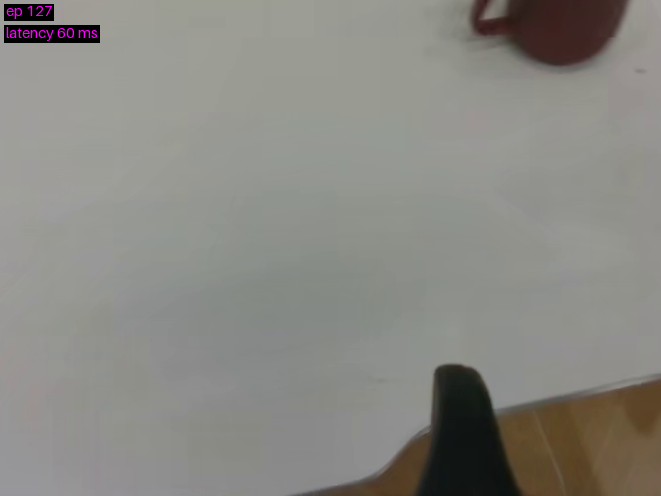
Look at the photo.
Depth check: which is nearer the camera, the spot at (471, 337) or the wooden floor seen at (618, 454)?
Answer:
The spot at (471, 337)
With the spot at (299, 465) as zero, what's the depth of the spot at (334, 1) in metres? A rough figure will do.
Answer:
About 0.17 m
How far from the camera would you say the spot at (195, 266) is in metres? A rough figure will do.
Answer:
About 0.52 m
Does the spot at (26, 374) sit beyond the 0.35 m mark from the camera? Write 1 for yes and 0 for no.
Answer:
1
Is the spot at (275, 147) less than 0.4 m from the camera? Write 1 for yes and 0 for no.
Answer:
0
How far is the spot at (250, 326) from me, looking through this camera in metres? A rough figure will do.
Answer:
About 0.50 m
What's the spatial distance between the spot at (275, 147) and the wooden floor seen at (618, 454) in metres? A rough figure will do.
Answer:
About 1.12 m
